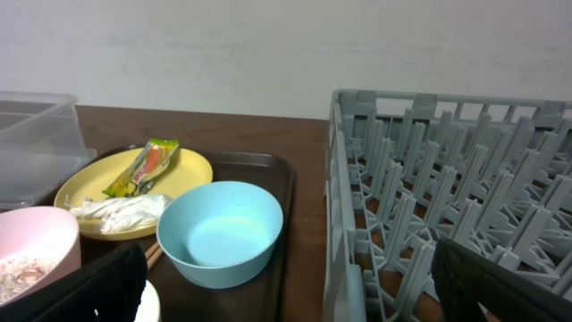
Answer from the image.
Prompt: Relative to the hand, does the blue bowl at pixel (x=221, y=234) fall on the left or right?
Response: To reach the blue bowl at pixel (x=221, y=234), the hand has to go left.

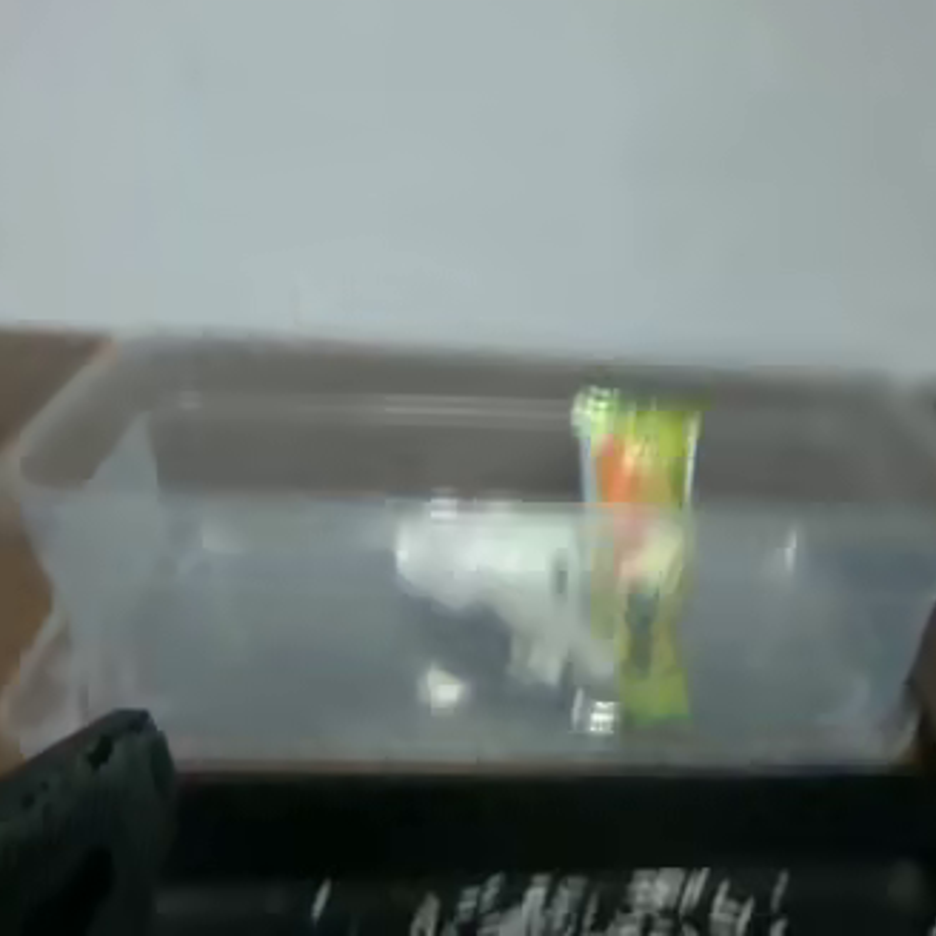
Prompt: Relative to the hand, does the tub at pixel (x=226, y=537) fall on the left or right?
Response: To reach the tub at pixel (x=226, y=537), the hand has to go left.

